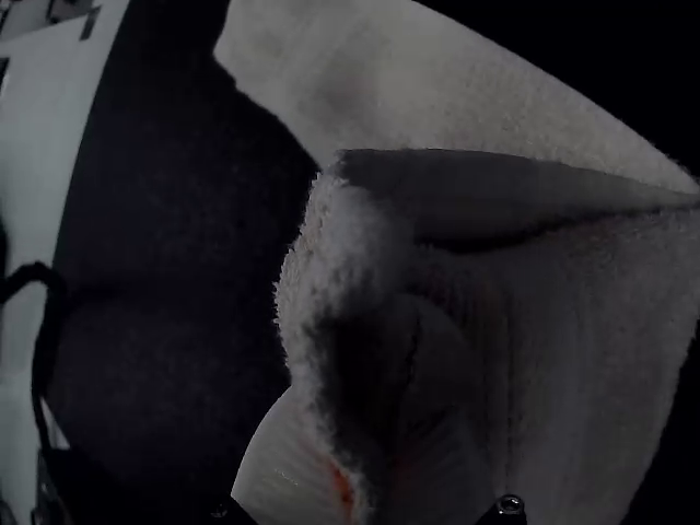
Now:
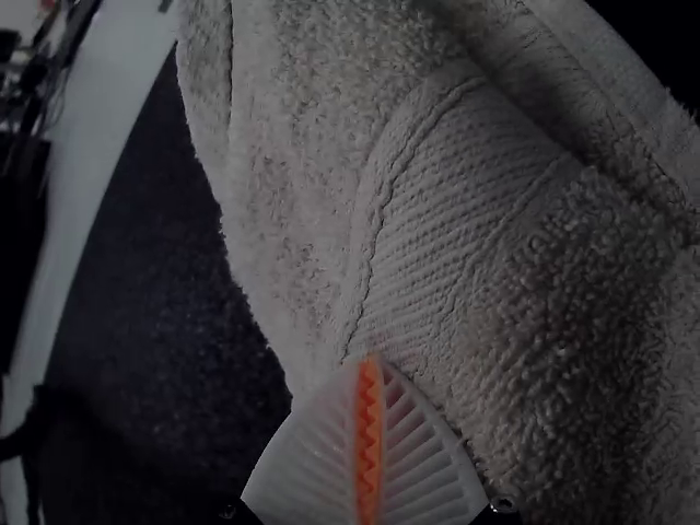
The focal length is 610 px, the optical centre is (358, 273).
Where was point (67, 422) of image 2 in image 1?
[73, 321]
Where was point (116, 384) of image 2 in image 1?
[118, 244]
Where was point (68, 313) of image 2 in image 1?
[59, 250]
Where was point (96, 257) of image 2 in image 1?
[81, 193]
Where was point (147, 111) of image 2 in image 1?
[103, 88]
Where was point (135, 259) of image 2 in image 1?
[119, 164]
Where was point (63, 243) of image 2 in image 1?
[34, 229]
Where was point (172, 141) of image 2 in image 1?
[133, 88]
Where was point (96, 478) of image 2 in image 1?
[109, 324]
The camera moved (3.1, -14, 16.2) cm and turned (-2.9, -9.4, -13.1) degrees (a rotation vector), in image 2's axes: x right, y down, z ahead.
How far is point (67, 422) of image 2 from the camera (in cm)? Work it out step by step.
Match in image 1: (73, 321)
Lens distortion: too large to triangulate
Estimated depth ≈ 37.2 cm
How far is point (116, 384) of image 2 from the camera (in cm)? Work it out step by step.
Match in image 1: (118, 244)
Lens distortion: too large to triangulate
Estimated depth ≈ 30.0 cm
